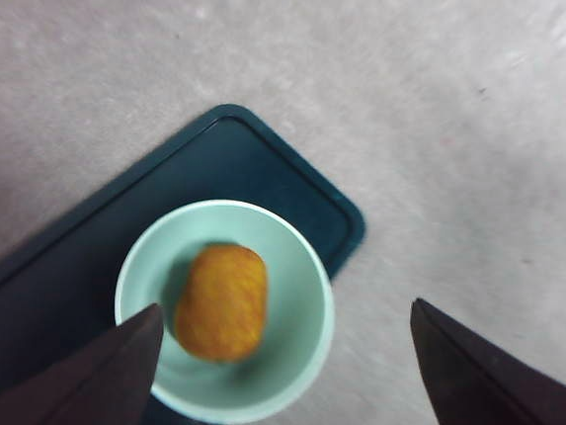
The golden fruit at pixel (221,302) appears at a camera distance of 26.3 centimetres.
The distance from the golden fruit at pixel (221,302) to the surface at (479,395) is 19.2 centimetres.
The camera is separated from the surface at (479,395) by 8.6 centimetres.
The surface at (17,301) appears at a camera distance of 27.1 centimetres.
In this image, the depth of the surface at (285,37) is roughly 43.7 centimetres.
The depth of the surface at (312,415) is 29.8 centimetres.
